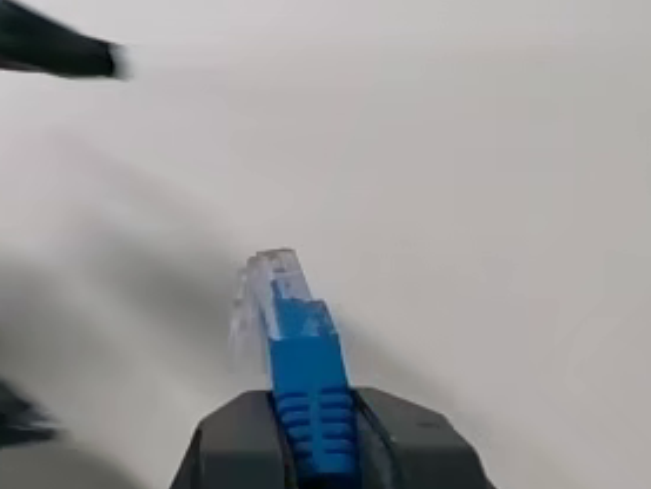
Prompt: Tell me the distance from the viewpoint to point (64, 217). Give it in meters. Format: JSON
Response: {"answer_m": 0.258}

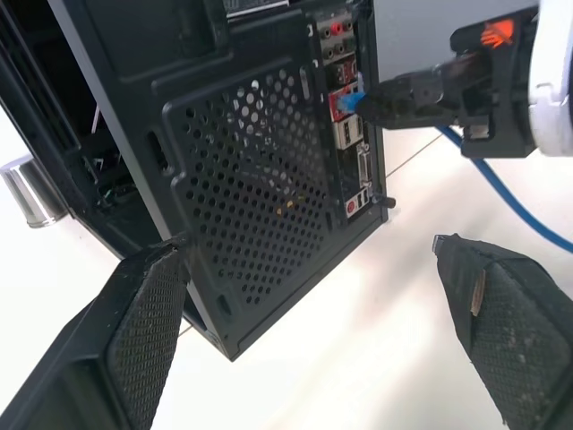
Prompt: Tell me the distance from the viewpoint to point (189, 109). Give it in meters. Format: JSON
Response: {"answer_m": 0.172}

